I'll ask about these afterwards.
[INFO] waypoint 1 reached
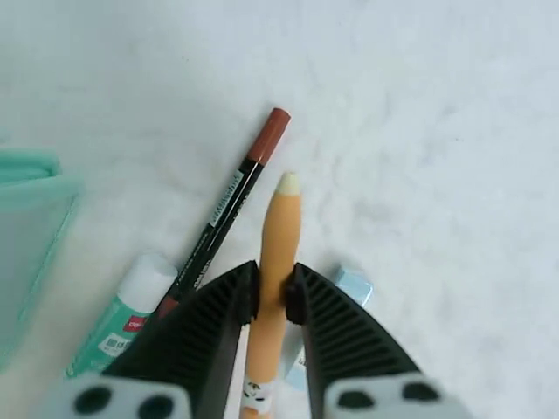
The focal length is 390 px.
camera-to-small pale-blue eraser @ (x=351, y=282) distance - 17.2cm
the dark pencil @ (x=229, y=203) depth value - 17.6cm
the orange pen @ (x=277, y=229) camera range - 12.5cm
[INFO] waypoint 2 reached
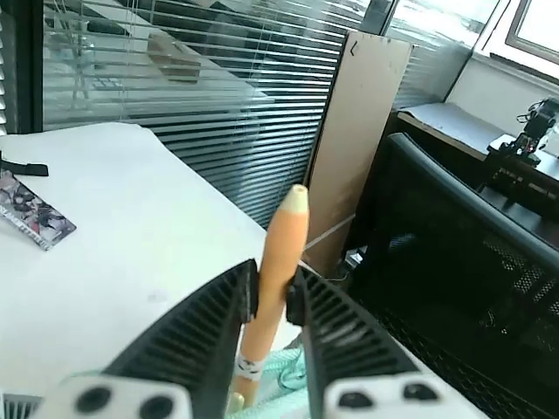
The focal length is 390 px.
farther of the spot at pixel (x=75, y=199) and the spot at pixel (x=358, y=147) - the spot at pixel (x=358, y=147)
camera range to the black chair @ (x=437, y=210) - 50.3cm
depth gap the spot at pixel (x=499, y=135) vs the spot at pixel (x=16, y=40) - 111.8cm
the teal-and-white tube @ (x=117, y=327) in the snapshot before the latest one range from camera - 17.9cm
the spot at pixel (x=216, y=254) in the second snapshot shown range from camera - 51.0cm
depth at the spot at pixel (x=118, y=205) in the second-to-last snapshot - 18.8cm
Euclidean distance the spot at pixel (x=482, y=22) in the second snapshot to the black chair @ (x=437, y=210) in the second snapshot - 152.5cm
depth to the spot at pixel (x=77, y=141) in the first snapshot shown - 18.5cm
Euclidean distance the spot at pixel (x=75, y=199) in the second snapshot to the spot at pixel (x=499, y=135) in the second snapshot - 164.6cm
